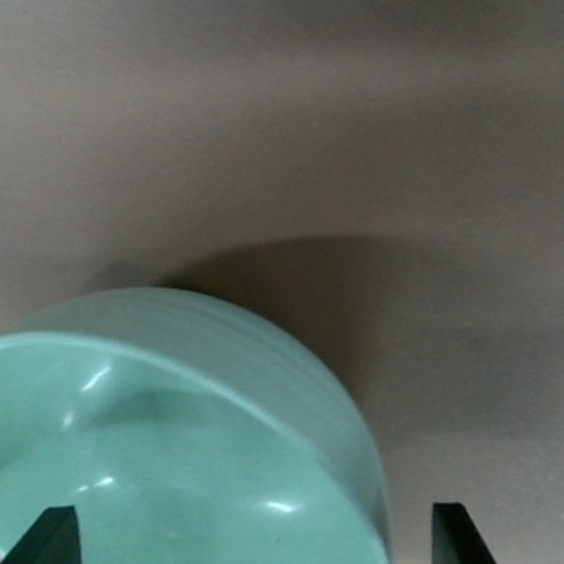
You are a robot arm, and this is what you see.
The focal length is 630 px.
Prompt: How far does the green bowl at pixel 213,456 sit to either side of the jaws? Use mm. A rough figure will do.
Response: 18 mm to the left to line up with the green bowl at pixel 213,456.

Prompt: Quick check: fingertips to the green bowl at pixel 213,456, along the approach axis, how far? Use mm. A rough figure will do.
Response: 55 mm or so.

